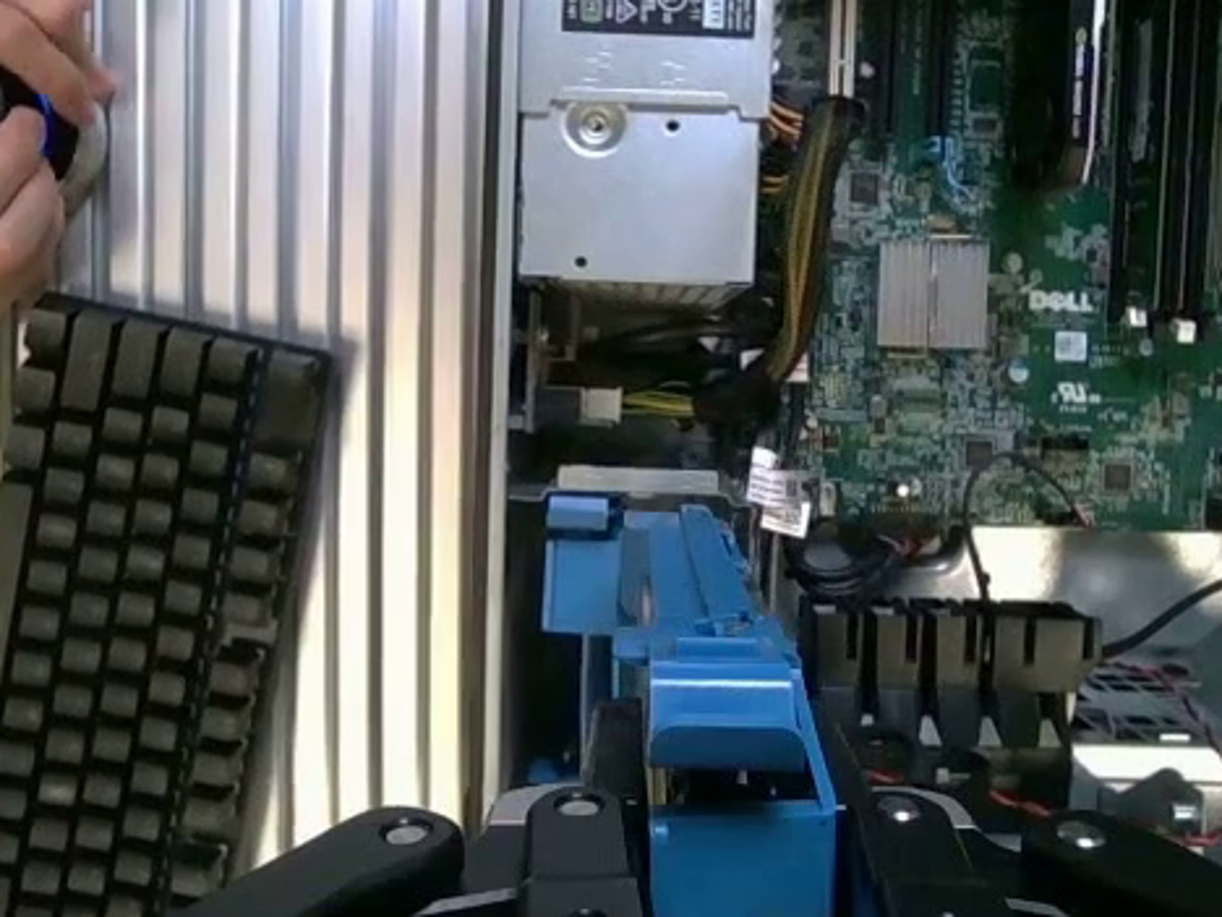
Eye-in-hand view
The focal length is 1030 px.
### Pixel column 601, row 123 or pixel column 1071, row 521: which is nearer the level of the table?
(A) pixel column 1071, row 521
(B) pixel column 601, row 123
(A)

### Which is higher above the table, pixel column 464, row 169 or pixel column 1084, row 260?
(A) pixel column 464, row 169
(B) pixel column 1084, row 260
(B)

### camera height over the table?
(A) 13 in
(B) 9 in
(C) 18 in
(C)

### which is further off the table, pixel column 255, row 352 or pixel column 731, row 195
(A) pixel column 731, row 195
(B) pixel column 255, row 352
(A)

